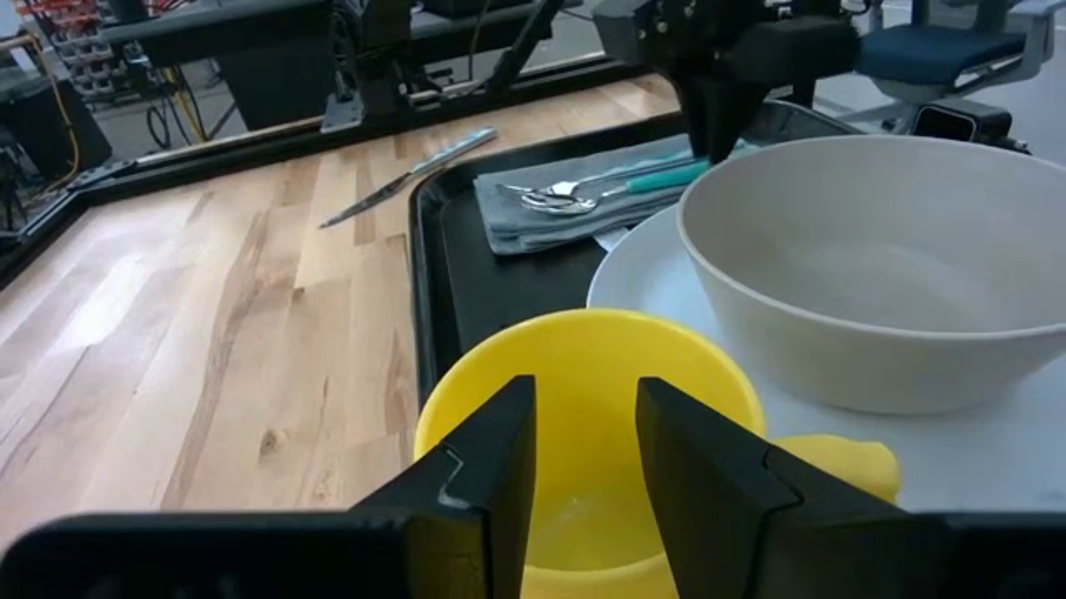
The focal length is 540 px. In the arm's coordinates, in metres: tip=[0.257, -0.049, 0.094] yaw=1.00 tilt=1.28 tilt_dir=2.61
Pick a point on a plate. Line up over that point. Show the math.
Plate: at (983, 463)
Spot straight below the gripper: below the image
Error right in the image ≈ 0.146 m
Error up in the image ≈ 0.051 m
Image right, in the arm's axes = (cos(yaw), sin(yaw)) = (cos(1.00), sin(1.00)) = (0.540, 0.841)
Image up, in the arm's axes = (-sin(yaw), cos(yaw)) = (-0.841, 0.540)
Move = error right × image right + error up × image up = 0.146 × (0.540, 0.841) + 0.051 × (-0.841, 0.540) = (0.036, 0.150) m
Goal = tip + move = (0.257, -0.049) + (0.036, 0.150) = (0.293, 0.101) m
Length of the move = √(0.036² + 0.150²) = 0.154 m
Lined up already (within 0.02 m)? 0.154 ≥ 0.02, so no
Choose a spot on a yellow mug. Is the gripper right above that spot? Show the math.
Yellow mug: at (590, 350)
Spot straight below the gripper: below the image
Error right in the image ≈ 0.002 m
Error up in the image ≈ 0.062 m
Image right, in the arm's axes = (cos(yaw), sin(yaw)) = (cos(1.00), sin(1.00)) = (0.540, 0.841)
Image up, in the arm's axes = (-sin(yaw), cos(yaw)) = (-0.841, 0.540)
Move = error right × image right + error up × image up = 0.002 × (0.540, 0.841) + 0.062 × (-0.841, 0.540) = (-0.051, 0.035) m
Goal = tip + move = (0.257, -0.049) + (-0.051, 0.035) = (0.206, -0.014) m
Length of the move = √((-0.051)² + 0.035²) = 0.062 m
Lined up (within 0.02 m)? 0.062 ≥ 0.02, so no
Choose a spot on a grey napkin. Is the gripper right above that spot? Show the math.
Grey napkin: at (523, 232)
Spot straight below the gripper: below the image
Error right in the image ≈ -0.036 m
Error up in the image ≈ 0.273 m
Image right, in the arm's axes = (cos(yaw), sin(yaw)) = (cos(1.00), sin(1.00)) = (0.540, 0.841)
Image up, in the arm's axes = (-sin(yaw), cos(yaw)) = (-0.841, 0.540)
Move = error right × image right + error up × image up = -0.036 × (0.540, 0.841) + 0.273 × (-0.841, 0.540) = (-0.249, 0.117) m
Goal = tip + move = (0.257, -0.049) + (-0.249, 0.117) = (0.008, 0.068) m
Length of the move = √((-0.249)² + 0.117²) = 0.275 m
Lined up (within 0.02 m)? 0.275 ≥ 0.02, so no
